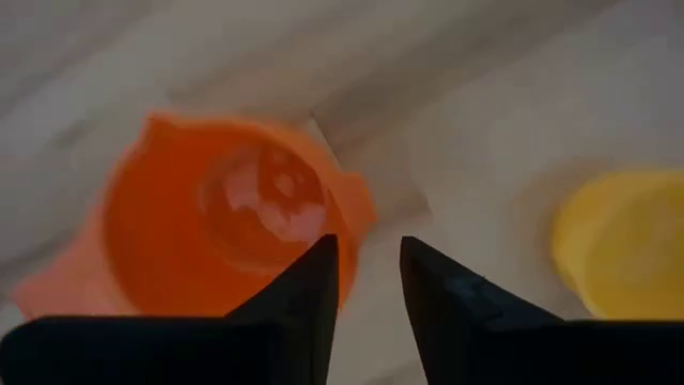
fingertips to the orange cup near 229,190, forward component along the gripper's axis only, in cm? 5.3 cm
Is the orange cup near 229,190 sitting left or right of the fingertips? Left
